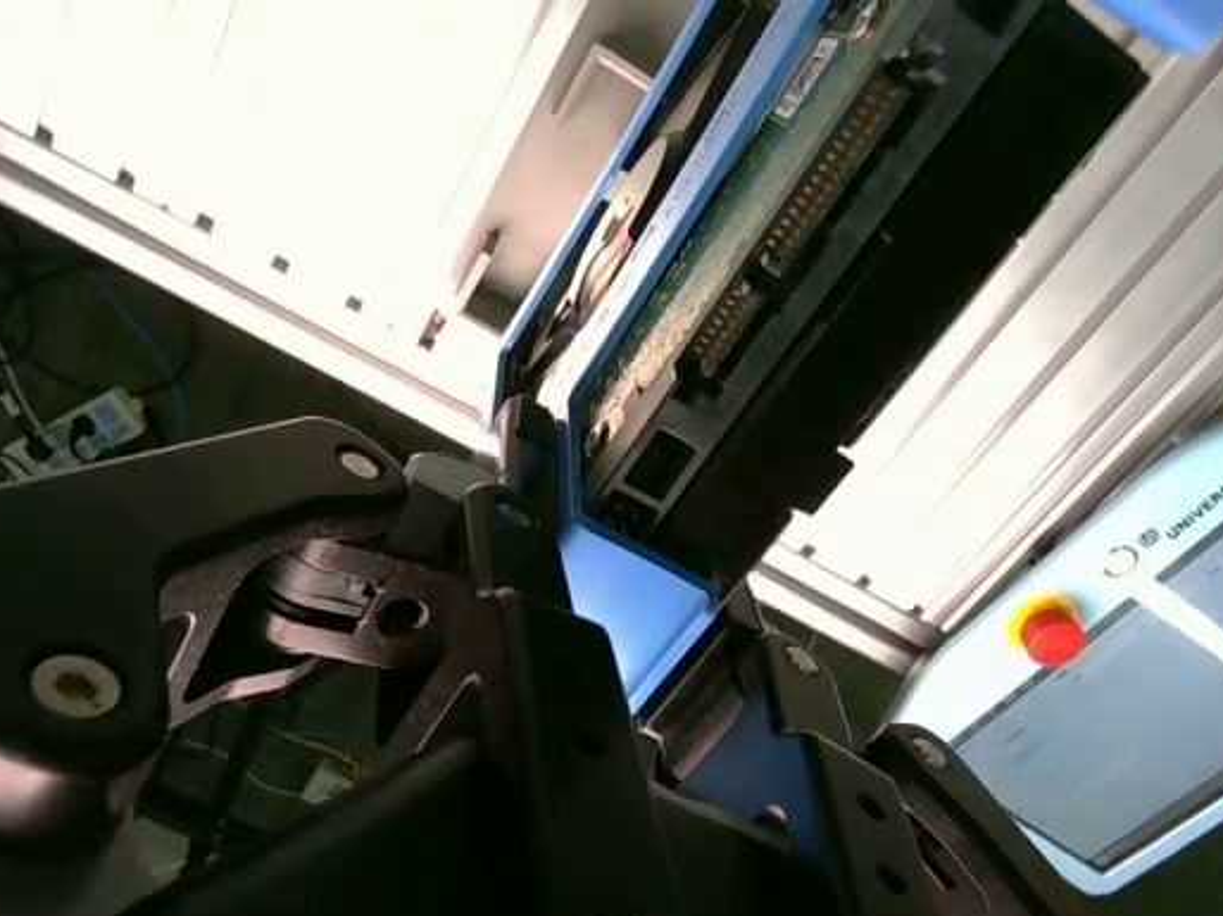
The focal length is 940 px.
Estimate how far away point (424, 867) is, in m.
0.073
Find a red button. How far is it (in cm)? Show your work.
Position in the image: (1052, 636)
Edges: (1032, 614), (1071, 659)
Apparent span = √((1071 − 1032)² + (659 − 614)²) = 60 px
Physical span ≈ 3.1 cm
Distance from the camera = focal length × physical span ÷ apparent span = 940 × 3.1 ÷ 60 = 48.6 cm
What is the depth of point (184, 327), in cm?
133.8
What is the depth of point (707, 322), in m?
0.125
